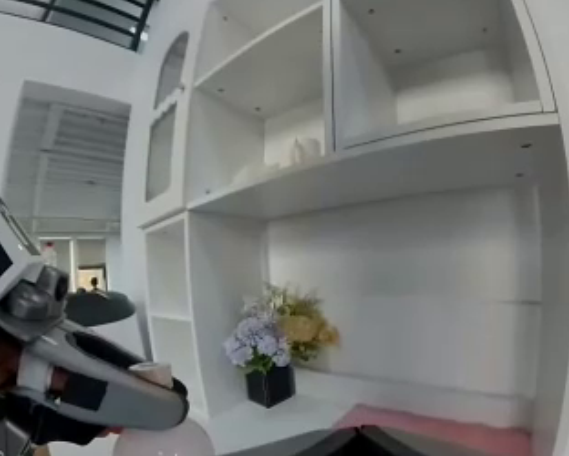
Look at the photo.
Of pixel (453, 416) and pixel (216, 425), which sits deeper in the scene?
pixel (216, 425)
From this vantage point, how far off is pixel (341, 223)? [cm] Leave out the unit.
66.5
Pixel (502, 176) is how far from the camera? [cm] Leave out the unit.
37.7
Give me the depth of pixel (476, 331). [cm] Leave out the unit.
41.4
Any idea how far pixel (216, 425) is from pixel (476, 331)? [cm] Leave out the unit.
62.1
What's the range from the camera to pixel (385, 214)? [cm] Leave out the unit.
58.8
